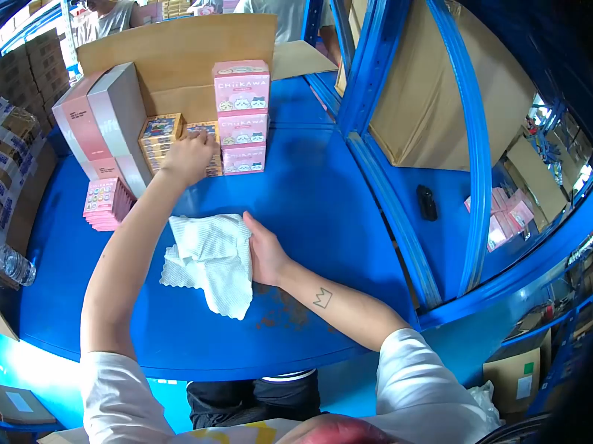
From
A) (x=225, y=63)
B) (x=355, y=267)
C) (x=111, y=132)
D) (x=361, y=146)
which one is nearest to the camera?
(x=111, y=132)

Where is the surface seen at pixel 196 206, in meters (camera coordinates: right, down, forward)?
(-0.211, -0.031, 0.450)

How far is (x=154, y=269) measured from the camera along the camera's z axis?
345 mm

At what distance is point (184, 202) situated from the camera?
1.485 feet

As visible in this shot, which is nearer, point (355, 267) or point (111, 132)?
point (111, 132)

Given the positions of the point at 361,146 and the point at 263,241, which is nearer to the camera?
the point at 263,241

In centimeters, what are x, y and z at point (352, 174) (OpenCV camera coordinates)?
(14.6, -12.1, 57.1)

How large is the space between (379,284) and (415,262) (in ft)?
0.358

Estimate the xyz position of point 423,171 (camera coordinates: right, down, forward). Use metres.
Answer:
(0.404, -0.151, 0.622)

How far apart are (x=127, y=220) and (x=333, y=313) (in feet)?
1.048

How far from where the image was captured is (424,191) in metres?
0.570

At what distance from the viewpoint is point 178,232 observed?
0.363 metres

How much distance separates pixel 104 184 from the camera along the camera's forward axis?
0.321 m

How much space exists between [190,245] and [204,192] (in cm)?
17.2

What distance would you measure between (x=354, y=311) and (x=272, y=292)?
14.2 cm

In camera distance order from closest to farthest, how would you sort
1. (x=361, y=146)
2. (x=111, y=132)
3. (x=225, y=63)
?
(x=111, y=132) → (x=225, y=63) → (x=361, y=146)

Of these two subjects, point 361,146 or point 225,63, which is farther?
point 361,146

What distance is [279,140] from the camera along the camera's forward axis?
60.4cm

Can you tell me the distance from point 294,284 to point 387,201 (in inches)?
13.00

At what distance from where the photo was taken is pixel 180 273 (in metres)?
0.355

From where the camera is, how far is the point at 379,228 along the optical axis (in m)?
0.492

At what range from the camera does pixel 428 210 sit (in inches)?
21.17

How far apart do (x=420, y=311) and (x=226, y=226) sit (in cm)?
41.6
